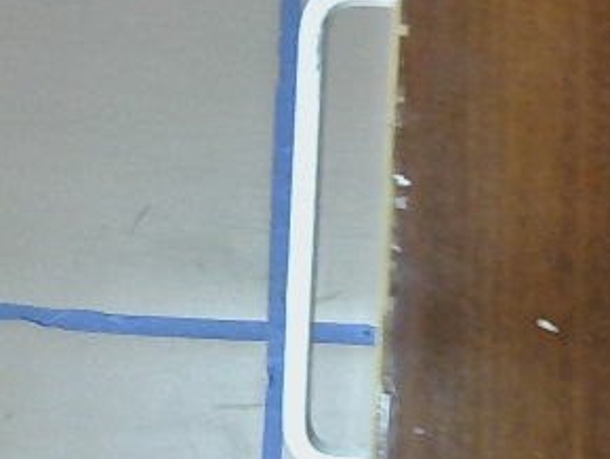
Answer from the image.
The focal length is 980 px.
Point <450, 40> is 0 inches above the tabletop.
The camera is 11 inches above the tabletop.
